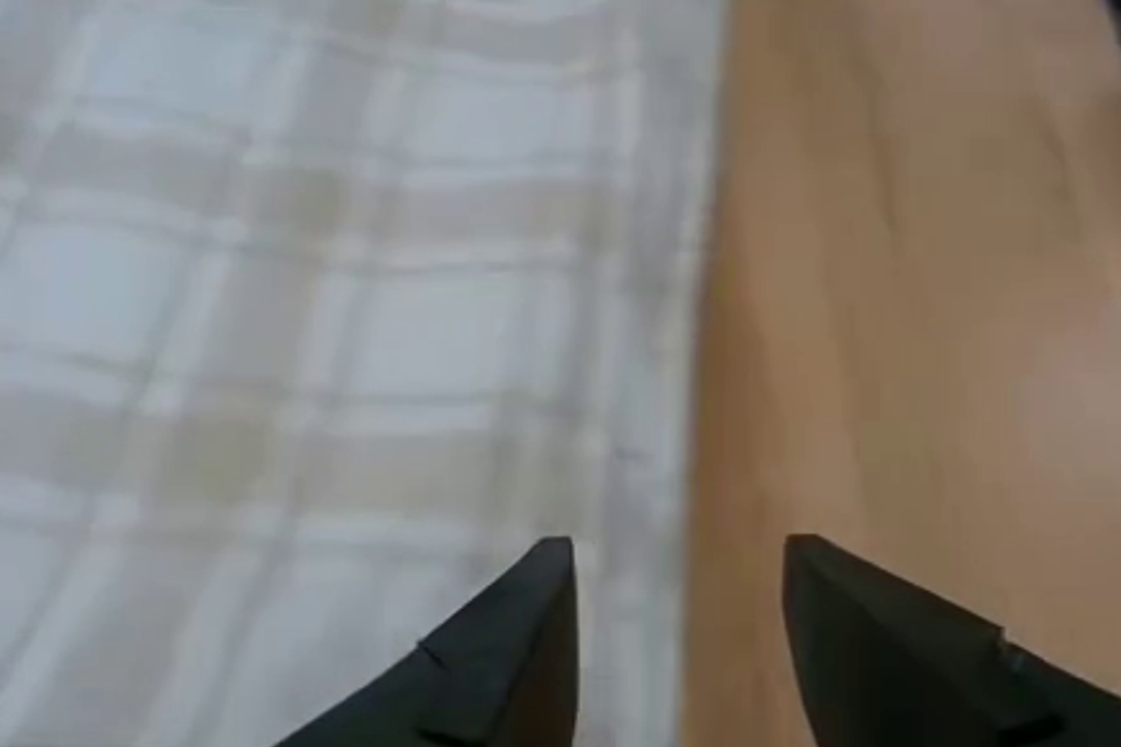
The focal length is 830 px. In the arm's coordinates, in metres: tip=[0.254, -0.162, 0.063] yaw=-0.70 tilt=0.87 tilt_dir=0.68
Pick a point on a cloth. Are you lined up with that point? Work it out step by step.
Cloth: at (237, 229)
Going straight down, the gripper lands at: (574, 700)
Offset right in the picture ~ -0.088 m
Offset up in the picture ~ 0.112 m
Picture right, in the arm's axes = (cos(yaw), sin(yaw)) = (cos(-0.70), sin(-0.70)) = (0.765, -0.644)
Picture up, in the arm's axes = (-sin(yaw), cos(yaw)) = (0.644, 0.765)
Move = offset right * picture right + offset up * picture up = -0.088 * (0.765, -0.644) + 0.112 * (0.644, 0.765) = (0.005, 0.142) m
Target = tip + move = (0.254, -0.162) + (0.005, 0.142) = (0.259, -0.020) m
Distance to move = sqrt(0.005**2 + 0.142**2) = 0.142 m
Lined up (within 0.02 m)? 0.142 >= 0.02, so no
